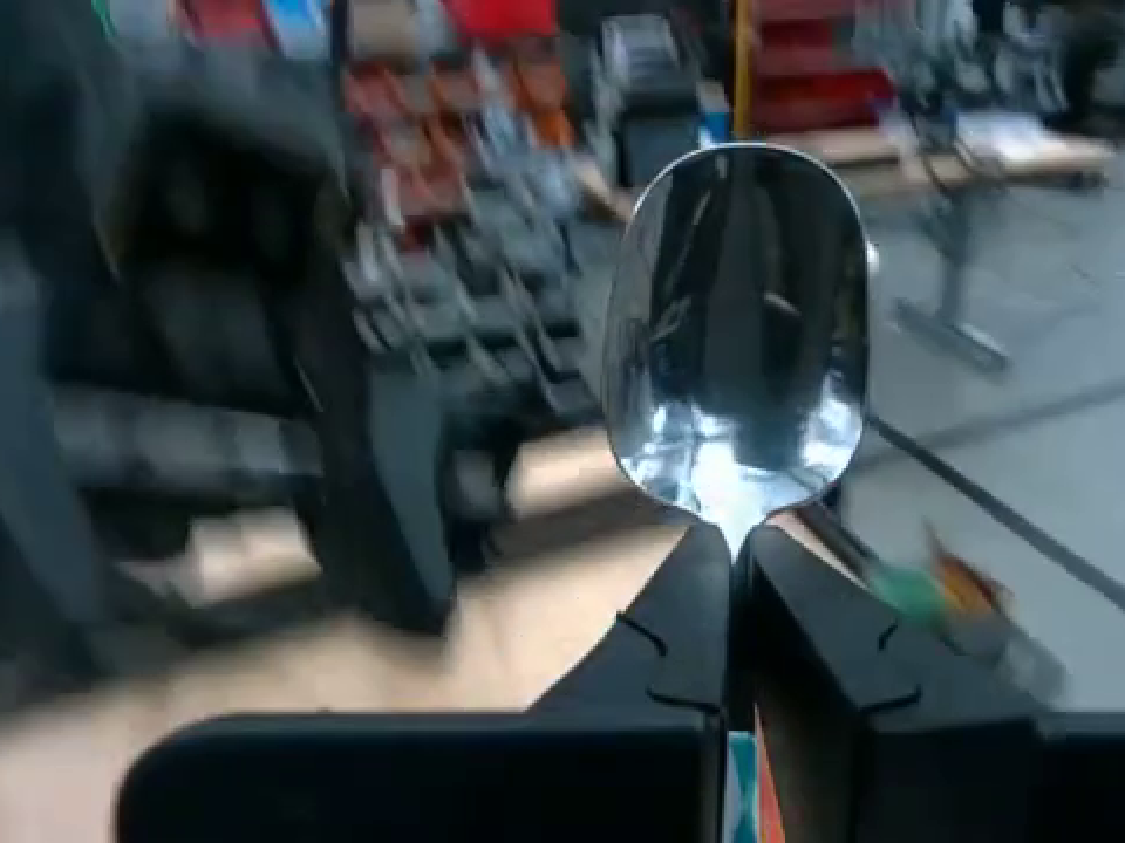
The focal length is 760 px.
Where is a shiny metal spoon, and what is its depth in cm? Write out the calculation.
Location: (734, 350)
Opposite edges: (605, 347), (866, 352)
Apparent size = √((866 − 605)² + (352 − 347)²) = 261 px
Real size ≈ 3.7 cm
Distance = focal length × real size ÷ apparent size = 760 × 3.7 ÷ 261 = 10.8 cm
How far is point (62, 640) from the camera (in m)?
0.10
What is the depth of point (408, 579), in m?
0.15
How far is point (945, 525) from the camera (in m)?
2.07
